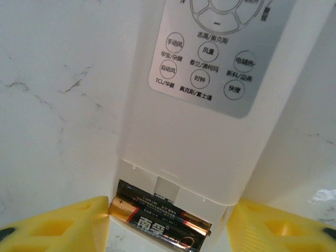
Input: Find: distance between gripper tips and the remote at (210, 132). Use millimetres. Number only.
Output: 44
